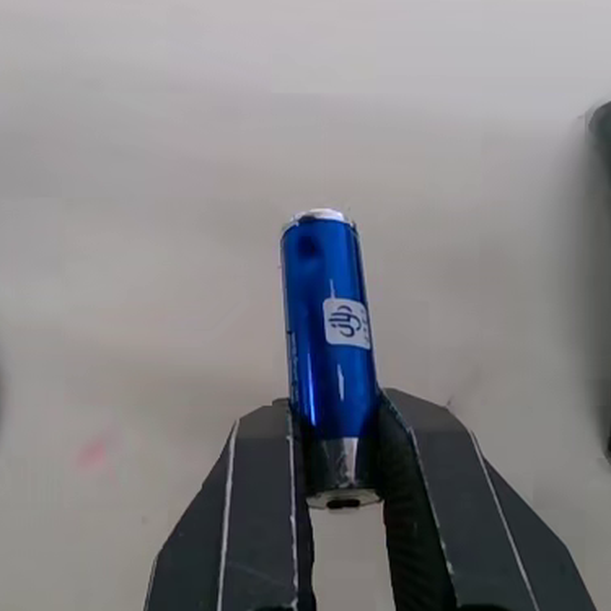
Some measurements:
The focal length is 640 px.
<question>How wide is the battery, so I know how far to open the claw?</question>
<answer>0.013 metres.</answer>
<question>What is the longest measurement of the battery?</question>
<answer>0.050 metres.</answer>
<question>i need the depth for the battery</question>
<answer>0.093 metres.</answer>
